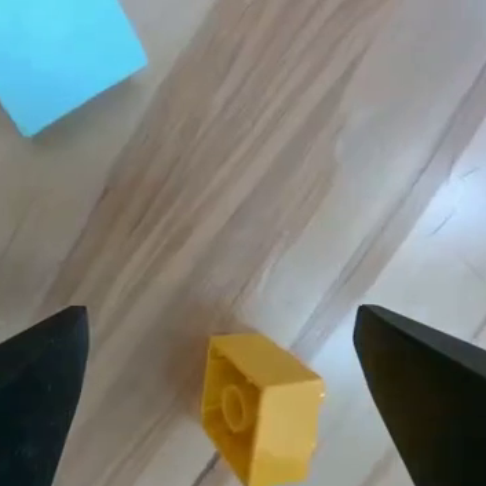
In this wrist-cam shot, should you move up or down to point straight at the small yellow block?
down
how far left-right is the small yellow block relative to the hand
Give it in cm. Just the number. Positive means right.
+0.9
